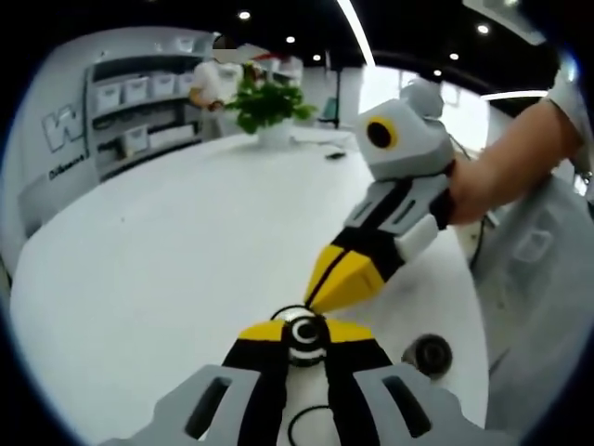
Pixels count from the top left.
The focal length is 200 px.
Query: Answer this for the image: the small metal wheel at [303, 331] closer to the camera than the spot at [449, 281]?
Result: Yes.
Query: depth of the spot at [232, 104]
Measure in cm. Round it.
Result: 61 cm.
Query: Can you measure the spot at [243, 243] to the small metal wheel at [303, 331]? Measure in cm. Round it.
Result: 15 cm.
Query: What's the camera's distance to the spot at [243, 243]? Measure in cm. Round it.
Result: 24 cm.
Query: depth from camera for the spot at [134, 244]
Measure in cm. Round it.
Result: 22 cm.
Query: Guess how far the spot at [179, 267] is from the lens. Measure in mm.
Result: 193 mm.
